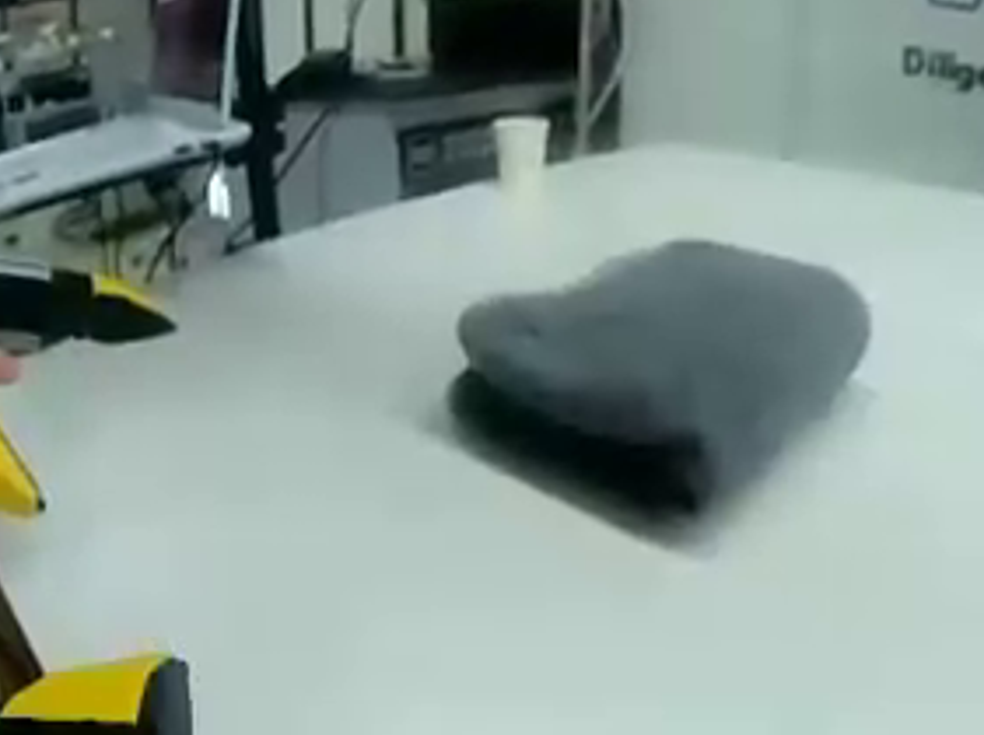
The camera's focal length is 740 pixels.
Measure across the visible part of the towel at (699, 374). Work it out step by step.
True size ≈ 19.3 cm
Endpoints: (464, 316), (828, 407)
Size in the image = √((828 − 464)² + (407 − 316)²) = 375 px
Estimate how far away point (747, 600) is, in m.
0.28
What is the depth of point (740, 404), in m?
0.32
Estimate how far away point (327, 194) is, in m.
2.48
